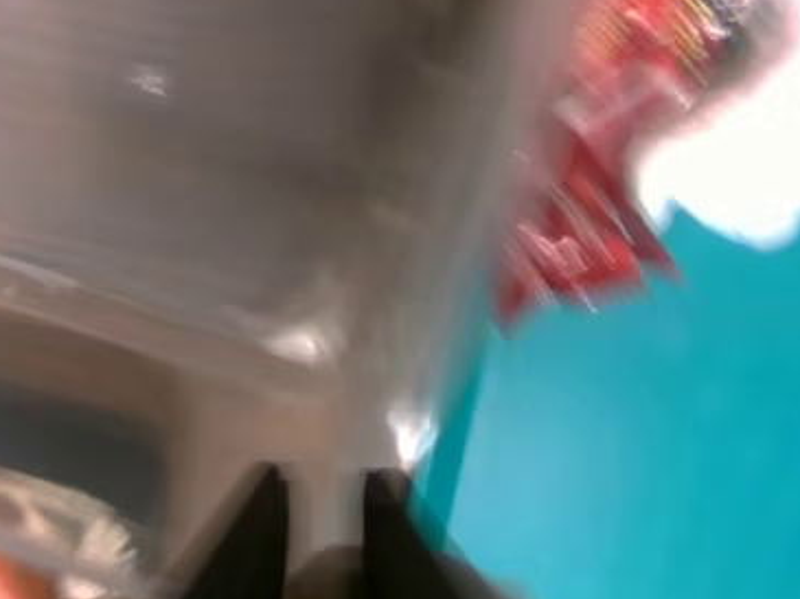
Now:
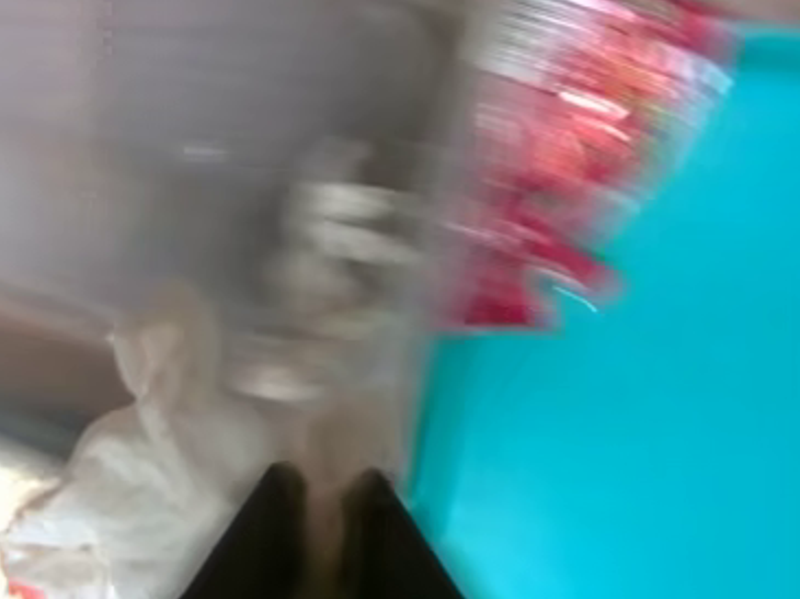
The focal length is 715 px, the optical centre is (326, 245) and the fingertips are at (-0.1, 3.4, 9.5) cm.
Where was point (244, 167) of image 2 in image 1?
[210, 101]
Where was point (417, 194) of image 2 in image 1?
[436, 138]
